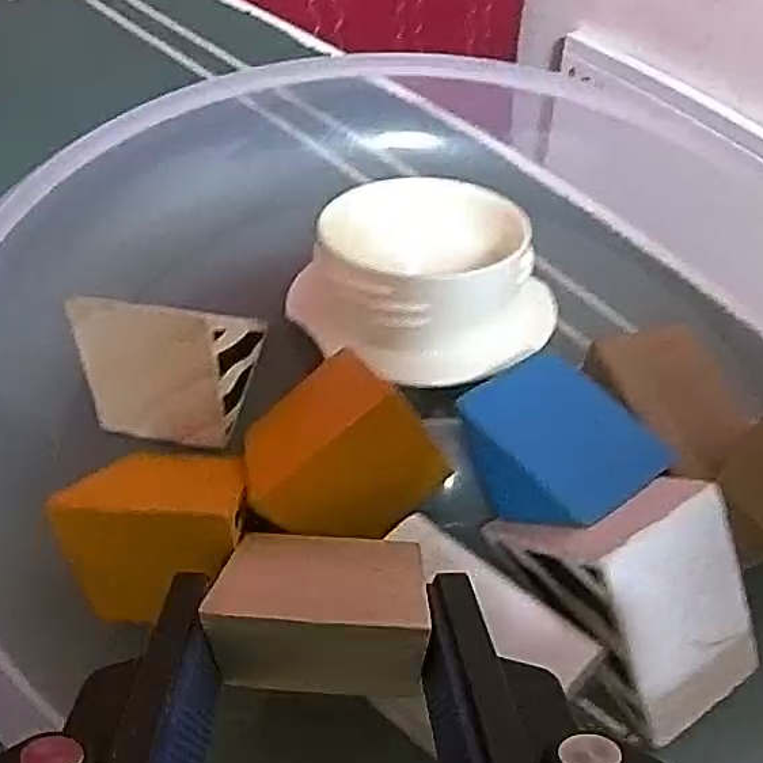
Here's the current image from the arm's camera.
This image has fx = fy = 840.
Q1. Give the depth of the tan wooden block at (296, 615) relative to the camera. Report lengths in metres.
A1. 0.108

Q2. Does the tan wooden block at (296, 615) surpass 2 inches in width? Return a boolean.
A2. False

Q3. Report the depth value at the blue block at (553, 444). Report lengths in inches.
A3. 6.2

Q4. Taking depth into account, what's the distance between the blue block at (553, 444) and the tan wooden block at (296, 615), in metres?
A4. 0.071

